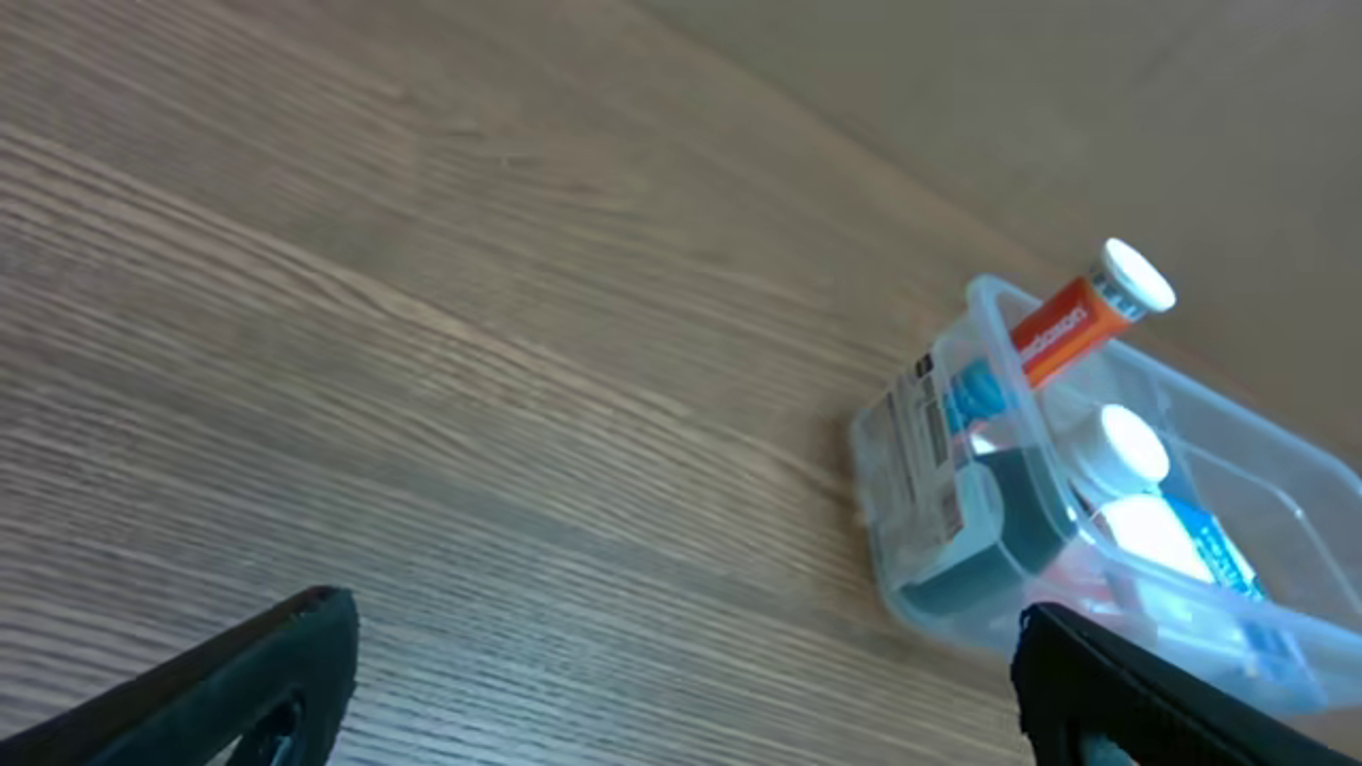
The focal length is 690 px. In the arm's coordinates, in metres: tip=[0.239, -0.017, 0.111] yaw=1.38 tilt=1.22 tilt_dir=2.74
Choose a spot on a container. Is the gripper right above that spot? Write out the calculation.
Container: pixel (967, 496)
Spot straight below the gripper: below the image
Offset right in the image ≈ 0.153 m
Offset up in the image ≈ 0.098 m
Image right, in the arm's axes = (cos(yaw), sin(yaw)) = (cos(1.38), sin(1.38)) = (0.190, 0.982)
Image up, in the arm's axes = (-sin(yaw), cos(yaw)) = (-0.982, 0.190)
Move = offset right * image right + offset up * image up = 0.153 * (0.190, 0.982) + 0.098 * (-0.982, 0.190) = (-0.067, 0.169) m
New position = tip + move = (0.239, -0.017) + (-0.067, 0.169) = (0.172, 0.152) m
Distance to move = sqrt((-0.067)^2 + 0.169^2) = 0.182 m
Lined up (within 0.02 m)? 0.182 >= 0.02, so no
